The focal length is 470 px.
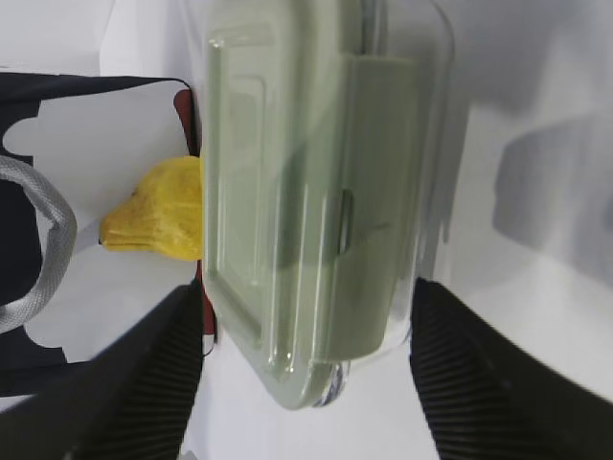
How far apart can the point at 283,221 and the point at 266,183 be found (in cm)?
1.5

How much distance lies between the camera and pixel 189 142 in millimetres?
384

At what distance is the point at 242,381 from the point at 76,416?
300mm

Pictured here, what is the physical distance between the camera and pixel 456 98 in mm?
151

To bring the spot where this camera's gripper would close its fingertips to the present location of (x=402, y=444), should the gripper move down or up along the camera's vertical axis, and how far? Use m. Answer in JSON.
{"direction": "down", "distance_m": 0.068}

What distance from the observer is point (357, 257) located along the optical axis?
0.134 metres

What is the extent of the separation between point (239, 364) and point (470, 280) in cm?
24.0

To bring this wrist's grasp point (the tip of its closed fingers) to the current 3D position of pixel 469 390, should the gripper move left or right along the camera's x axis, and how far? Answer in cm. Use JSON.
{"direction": "right", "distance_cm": 3.0}

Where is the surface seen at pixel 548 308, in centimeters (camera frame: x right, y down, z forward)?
(6.6, 2.6, 13.1)

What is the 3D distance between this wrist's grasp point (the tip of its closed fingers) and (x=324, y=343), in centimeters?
2.1

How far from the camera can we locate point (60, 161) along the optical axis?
0.333m

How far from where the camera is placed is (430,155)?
163 mm

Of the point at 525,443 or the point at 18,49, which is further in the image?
the point at 18,49

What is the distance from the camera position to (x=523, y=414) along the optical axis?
6.6 centimetres

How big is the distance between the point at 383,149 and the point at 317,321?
52 mm

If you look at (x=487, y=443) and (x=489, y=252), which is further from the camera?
(x=489, y=252)

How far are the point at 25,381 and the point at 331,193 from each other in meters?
0.337

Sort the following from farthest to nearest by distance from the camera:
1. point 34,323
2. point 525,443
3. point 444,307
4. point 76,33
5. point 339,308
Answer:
point 76,33 > point 34,323 > point 339,308 > point 444,307 > point 525,443

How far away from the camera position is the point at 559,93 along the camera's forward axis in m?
0.122

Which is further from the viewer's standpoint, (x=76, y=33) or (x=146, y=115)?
(x=76, y=33)

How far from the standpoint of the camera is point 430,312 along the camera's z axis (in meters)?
0.103

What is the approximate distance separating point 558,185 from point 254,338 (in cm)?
10.7

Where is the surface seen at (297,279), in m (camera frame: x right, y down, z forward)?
(-0.003, 0.020, 0.139)

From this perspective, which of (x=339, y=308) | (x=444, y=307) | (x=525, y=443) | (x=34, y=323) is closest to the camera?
(x=525, y=443)

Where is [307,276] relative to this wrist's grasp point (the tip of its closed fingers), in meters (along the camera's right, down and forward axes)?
(0.001, -0.007, 0.014)

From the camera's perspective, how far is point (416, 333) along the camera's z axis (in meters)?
0.113

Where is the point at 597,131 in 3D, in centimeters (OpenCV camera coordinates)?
(7.0, -2.0, 11.5)
